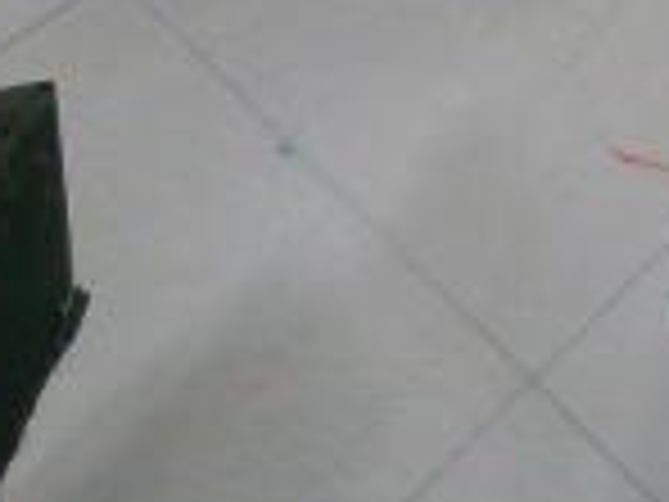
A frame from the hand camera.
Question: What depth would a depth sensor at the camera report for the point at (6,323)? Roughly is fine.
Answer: approx. 4 inches

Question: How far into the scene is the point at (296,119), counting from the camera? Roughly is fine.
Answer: approx. 6 inches

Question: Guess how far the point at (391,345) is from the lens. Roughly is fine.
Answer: approx. 5 inches

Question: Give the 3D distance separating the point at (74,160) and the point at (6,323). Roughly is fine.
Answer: approx. 2 inches

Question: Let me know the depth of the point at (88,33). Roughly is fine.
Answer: approx. 6 inches

